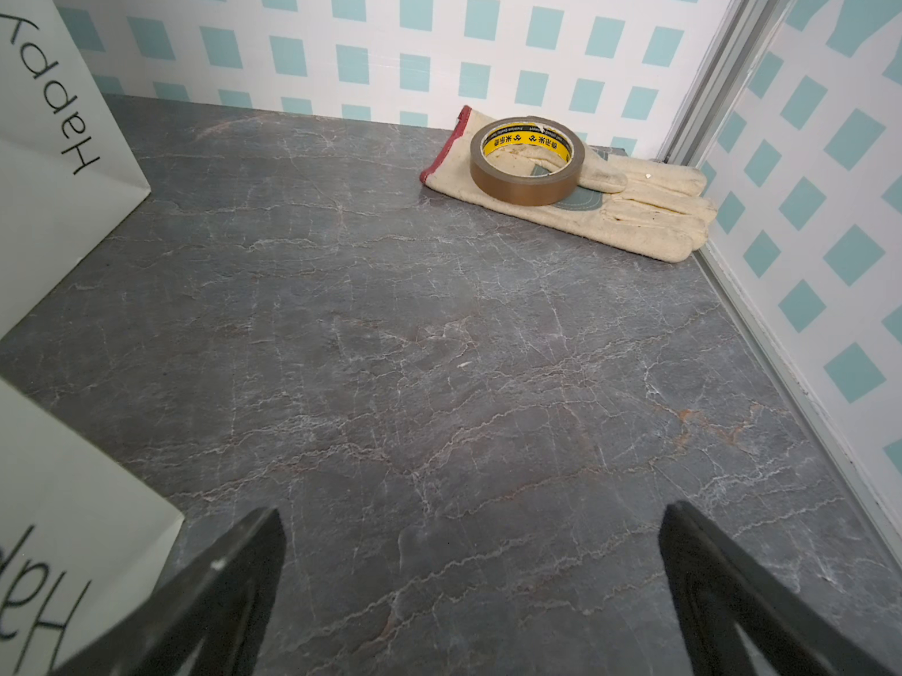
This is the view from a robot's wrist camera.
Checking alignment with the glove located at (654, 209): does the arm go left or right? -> right
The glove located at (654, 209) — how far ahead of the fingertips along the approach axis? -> ~284 mm
